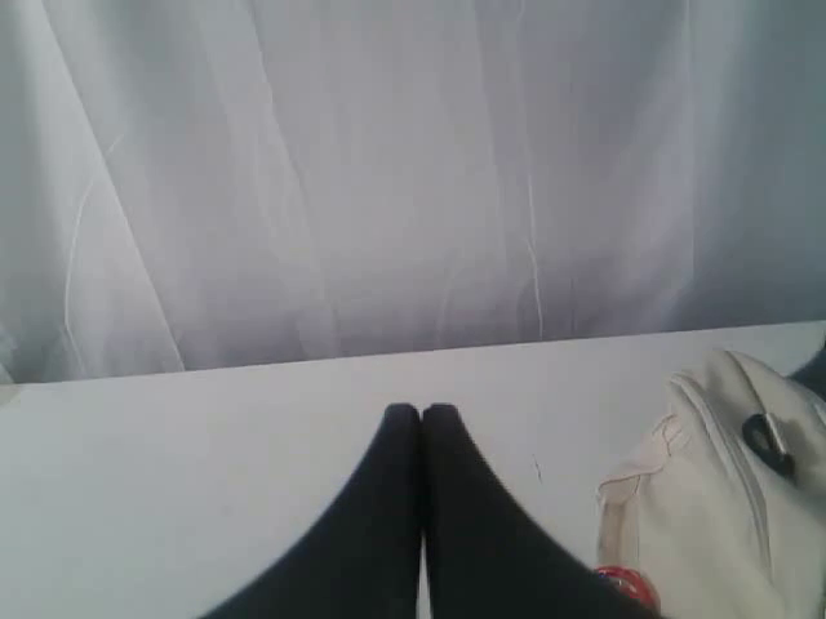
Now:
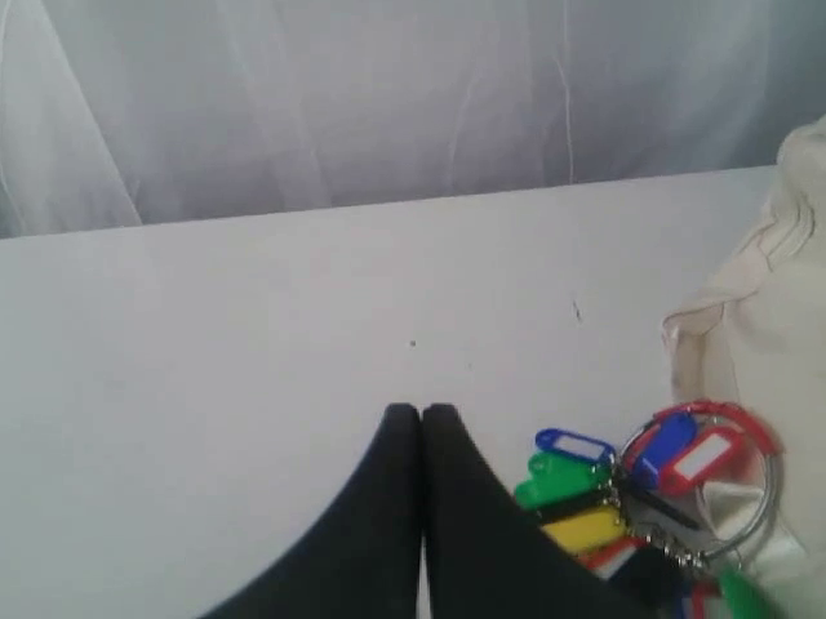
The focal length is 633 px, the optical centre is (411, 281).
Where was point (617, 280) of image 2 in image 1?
[570, 442]
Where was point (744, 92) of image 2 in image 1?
[675, 269]
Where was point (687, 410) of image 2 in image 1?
[604, 573]
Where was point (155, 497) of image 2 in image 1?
out of view
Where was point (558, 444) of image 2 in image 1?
hidden
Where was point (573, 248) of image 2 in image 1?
[538, 408]
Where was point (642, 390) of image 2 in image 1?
[581, 545]
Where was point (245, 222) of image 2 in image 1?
[274, 370]
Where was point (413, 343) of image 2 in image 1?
hidden
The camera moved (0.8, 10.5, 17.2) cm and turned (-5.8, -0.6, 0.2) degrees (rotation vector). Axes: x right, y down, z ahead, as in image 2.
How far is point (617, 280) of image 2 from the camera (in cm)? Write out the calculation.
In image 1: (570, 442)
Lens distortion: small
Corrected for the turn = (570, 442) rotated by (5.8, 0.6, -0.2) degrees = (574, 375)
Parallax in y = 375 - 280 = 95 px
Pixels from centre = 375 - 281 = 94 px
Depth = (focal length * move down - pixels from centre * move ahead) / parallax = (633 * 10.5 - 94 * 17.2) / 95 = (6646.5 - 1616.8) / 95 = 5029.7 / 95 = 52.9 cm
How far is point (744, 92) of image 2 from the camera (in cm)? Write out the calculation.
In image 1: (675, 269)
Lens distortion: small
Corrected for the turn = (675, 269) rotated by (5.8, 0.6, -0.2) degrees = (685, 203)
Parallax in y = 203 - 92 = 111 px
Pixels from centre = 203 - 281 = -78 px
Depth = (focal length * move down - pixels from centre * move ahead) / parallax = (633 * 10.5 - (-78) * 17.2) / 111 = (6646.5 - (-1341.6)) / 111 = 7988.1 / 111 = 72.0 cm
